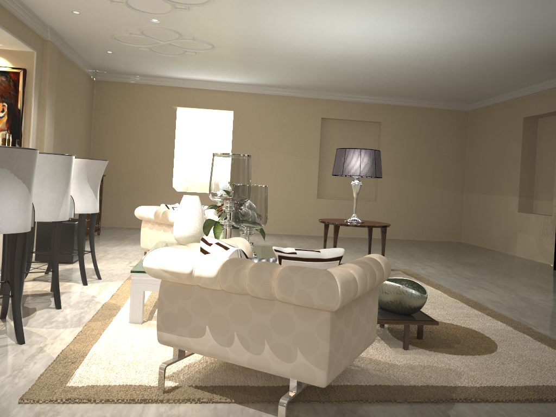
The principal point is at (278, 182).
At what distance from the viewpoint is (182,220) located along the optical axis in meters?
3.71

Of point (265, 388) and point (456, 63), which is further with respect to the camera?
point (456, 63)

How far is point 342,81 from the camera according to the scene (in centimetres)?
706

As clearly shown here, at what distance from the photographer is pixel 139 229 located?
7365mm

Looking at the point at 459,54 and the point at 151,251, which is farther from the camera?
the point at 459,54

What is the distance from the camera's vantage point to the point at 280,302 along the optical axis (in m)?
1.70

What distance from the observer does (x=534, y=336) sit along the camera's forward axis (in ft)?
9.36

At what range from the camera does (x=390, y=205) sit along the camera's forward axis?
8077 millimetres

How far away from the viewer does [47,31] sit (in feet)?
17.2

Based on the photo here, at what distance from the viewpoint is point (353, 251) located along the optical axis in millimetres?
6267

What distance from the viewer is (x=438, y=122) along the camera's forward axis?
8170 millimetres

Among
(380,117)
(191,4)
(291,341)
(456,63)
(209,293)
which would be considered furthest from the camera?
(380,117)

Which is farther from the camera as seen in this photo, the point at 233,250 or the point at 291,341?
the point at 233,250

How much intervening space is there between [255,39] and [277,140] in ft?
9.03

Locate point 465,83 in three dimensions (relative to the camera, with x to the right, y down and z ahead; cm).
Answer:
(263, -138, 673)

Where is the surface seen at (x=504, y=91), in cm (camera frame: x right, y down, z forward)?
(333, -134, 707)

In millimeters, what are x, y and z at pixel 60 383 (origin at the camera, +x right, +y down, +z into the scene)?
(-848, 781, 1875)

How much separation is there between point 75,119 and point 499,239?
6.33 meters

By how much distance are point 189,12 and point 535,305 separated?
3864mm

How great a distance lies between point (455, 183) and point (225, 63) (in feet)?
14.7

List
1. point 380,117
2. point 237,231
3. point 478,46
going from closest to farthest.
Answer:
point 237,231 < point 478,46 < point 380,117

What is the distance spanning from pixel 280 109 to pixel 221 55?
204cm

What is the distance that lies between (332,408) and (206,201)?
605 centimetres
